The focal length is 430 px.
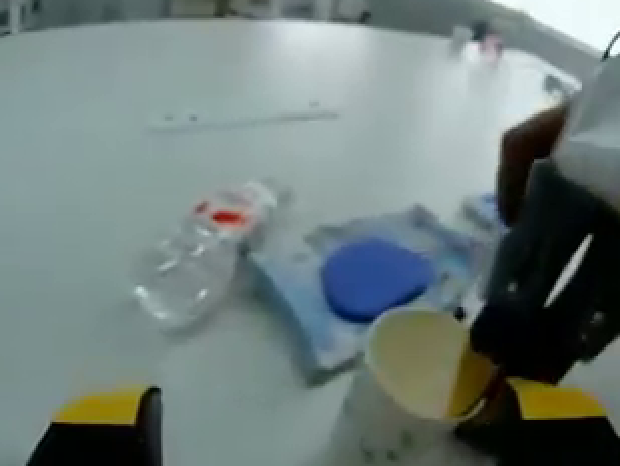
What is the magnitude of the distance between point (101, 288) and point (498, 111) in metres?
0.843

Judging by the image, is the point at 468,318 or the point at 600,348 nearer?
the point at 600,348

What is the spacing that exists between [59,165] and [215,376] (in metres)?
0.305

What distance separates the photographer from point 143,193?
400 millimetres

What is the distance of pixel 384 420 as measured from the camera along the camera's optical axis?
18.6cm

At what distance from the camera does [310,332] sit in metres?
0.292

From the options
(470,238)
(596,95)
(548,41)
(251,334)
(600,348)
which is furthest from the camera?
(548,41)

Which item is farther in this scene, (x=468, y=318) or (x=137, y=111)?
(x=137, y=111)

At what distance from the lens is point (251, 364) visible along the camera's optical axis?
0.928 feet

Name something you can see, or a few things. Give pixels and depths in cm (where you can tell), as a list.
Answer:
- blue packet (368, 282): 35.0 cm
- cream paper cup (406, 386): 19.5 cm
- clear bottle (203, 256)
- thin white strip (239, 119): 56.3 cm

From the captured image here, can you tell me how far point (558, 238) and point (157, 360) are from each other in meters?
0.249

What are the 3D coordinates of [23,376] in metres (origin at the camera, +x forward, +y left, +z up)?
(0.227, 0.192, -0.099)

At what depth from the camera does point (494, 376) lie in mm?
174

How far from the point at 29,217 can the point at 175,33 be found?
0.668 meters

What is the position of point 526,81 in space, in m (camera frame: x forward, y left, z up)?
(1.188, -0.702, 0.482)

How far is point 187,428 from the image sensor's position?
0.771ft

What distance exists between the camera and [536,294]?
6.23 inches

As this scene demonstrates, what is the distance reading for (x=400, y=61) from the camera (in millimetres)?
983
